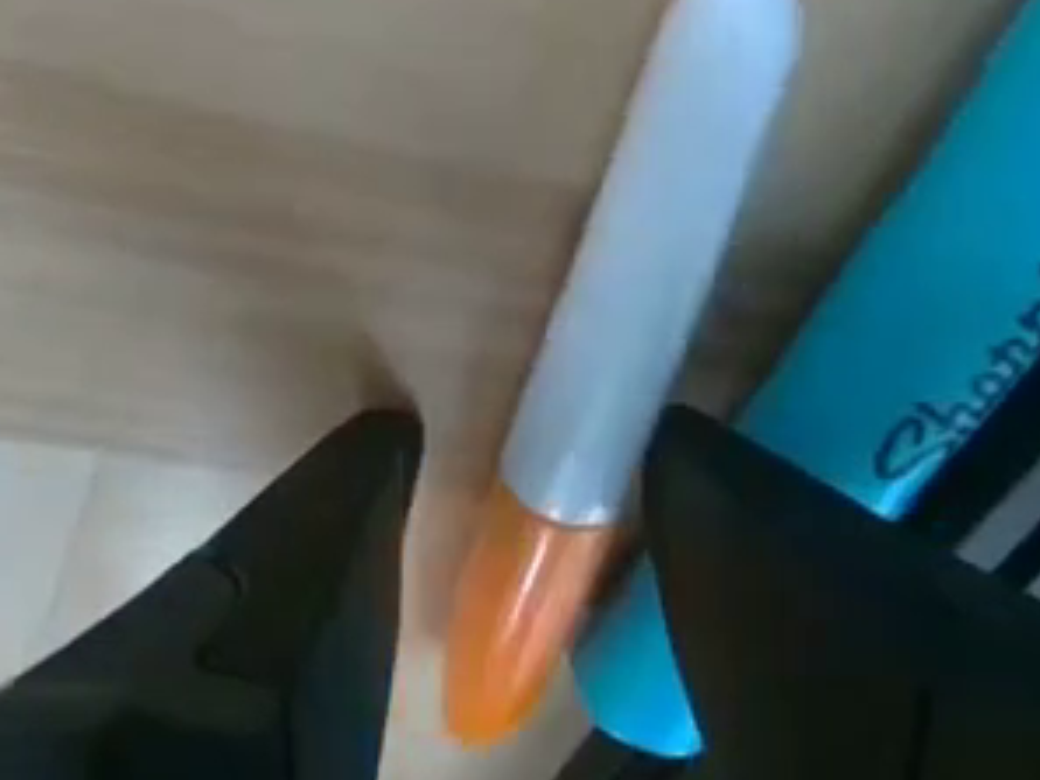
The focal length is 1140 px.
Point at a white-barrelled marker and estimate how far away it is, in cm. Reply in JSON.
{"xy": [635, 327], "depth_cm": 9.4}
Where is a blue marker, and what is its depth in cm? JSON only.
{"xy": [1038, 211], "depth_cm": 8.4}
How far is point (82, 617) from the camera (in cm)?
11.2
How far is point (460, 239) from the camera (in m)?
0.093
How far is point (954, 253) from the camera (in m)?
0.088
